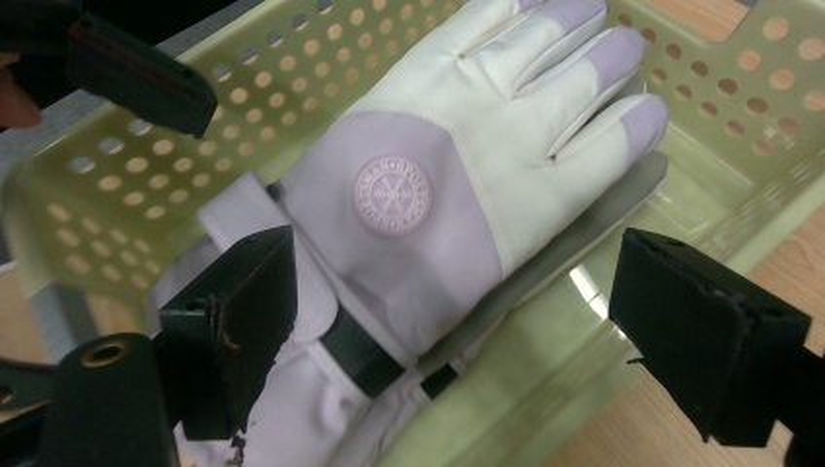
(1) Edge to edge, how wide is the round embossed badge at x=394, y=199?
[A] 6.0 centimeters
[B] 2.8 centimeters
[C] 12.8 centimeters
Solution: [B] 2.8 centimeters
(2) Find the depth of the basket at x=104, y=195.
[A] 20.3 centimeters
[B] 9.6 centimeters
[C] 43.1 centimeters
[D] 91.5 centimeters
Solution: [A] 20.3 centimeters
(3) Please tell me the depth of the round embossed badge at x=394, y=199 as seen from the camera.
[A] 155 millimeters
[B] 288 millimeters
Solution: [A] 155 millimeters
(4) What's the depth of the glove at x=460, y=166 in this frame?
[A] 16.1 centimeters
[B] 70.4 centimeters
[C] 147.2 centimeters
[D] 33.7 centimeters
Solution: [A] 16.1 centimeters
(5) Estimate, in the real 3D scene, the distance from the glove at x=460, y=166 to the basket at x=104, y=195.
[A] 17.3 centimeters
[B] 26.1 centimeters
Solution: [A] 17.3 centimeters
